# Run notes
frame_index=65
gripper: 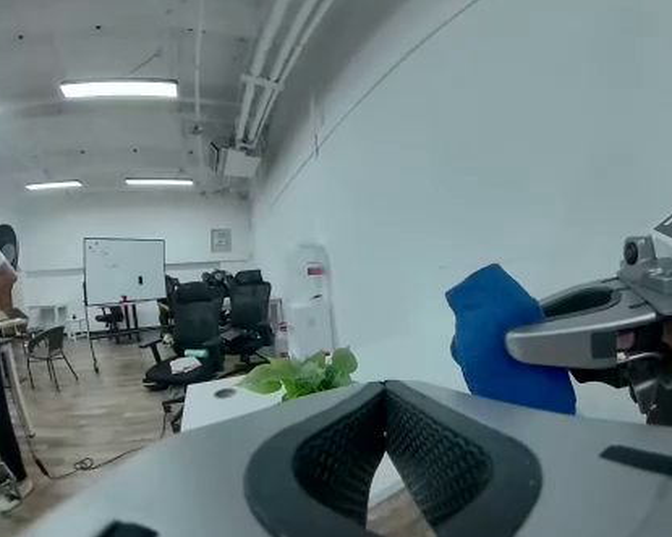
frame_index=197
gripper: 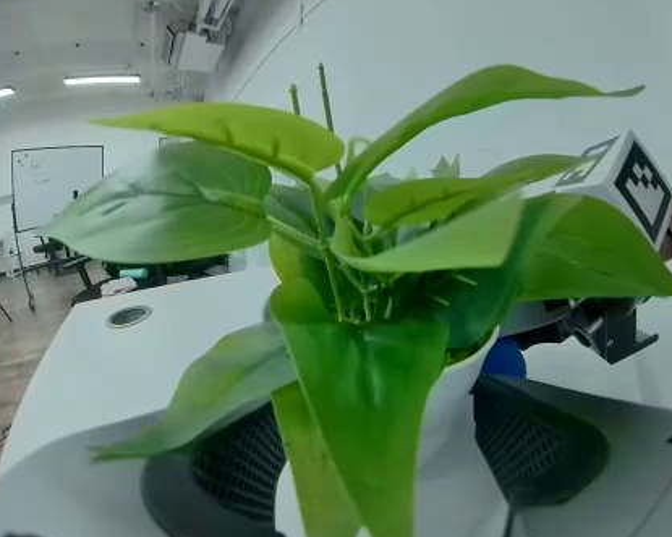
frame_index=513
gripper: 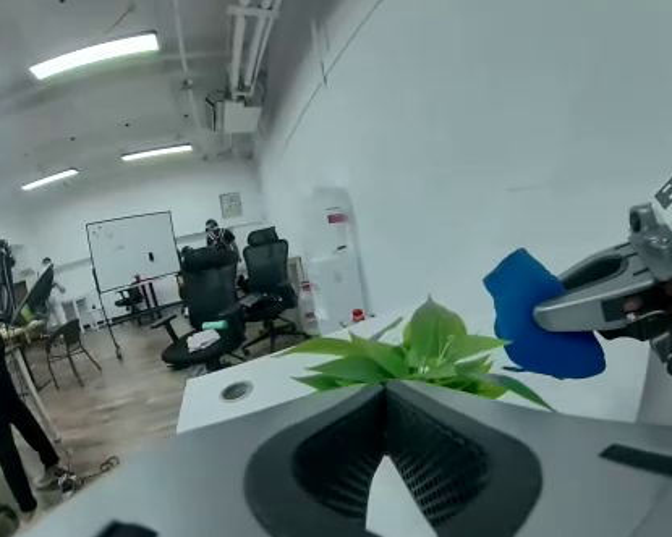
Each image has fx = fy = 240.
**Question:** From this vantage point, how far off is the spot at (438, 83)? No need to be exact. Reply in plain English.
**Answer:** The spot at (438, 83) is at a depth of 0.7 meters.

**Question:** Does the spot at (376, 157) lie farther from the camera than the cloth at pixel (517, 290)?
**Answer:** yes

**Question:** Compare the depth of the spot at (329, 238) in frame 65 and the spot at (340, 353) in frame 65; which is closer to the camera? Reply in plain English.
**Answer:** In the depth comparison of the spot at (329, 238) in frame 65 and the spot at (340, 353) in frame 65, the closer one is the spot at (340, 353) in frame 65.

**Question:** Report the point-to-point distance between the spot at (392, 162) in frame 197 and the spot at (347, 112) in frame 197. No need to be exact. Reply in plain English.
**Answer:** The segment joining the spot at (392, 162) in frame 197 and the spot at (347, 112) in frame 197 has a length of 0.4 meters.

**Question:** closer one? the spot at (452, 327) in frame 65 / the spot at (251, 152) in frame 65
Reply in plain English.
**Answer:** Between the spot at (452, 327) in frame 65 and the spot at (251, 152) in frame 65, the one that comes first in depth is the spot at (452, 327) in frame 65.

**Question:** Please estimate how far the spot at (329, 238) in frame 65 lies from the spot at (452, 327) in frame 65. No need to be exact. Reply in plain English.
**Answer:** The direct distance between the spot at (329, 238) in frame 65 and the spot at (452, 327) in frame 65 works out to 1.2 meters.

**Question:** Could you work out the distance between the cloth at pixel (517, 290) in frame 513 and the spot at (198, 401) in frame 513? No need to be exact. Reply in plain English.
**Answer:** The 3D distance between the cloth at pixel (517, 290) in frame 513 and the spot at (198, 401) in frame 513 comes to 0.6 meters.

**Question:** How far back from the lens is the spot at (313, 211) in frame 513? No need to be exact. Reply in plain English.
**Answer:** From the lens, the spot at (313, 211) in frame 513 is about 1.6 meters away.

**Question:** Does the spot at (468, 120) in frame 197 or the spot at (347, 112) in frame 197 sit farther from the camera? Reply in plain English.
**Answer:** From the camera's viewpoint, the farther of the spot at (468, 120) in frame 197 and the spot at (347, 112) in frame 197 is the spot at (347, 112) in frame 197.

